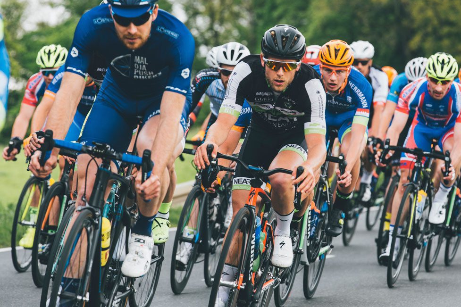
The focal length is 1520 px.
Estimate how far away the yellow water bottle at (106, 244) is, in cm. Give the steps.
Opposite edges: (106, 217), (104, 266)
Actual span ~ 29.6 cm
Span in the image = sqrt((106 - 104)**2 + (266 - 217)**2) = 49 px
Distance from the camera = focal length * actual span / span in the image = 1520 * 29.6 / 49 = 918.2 cm
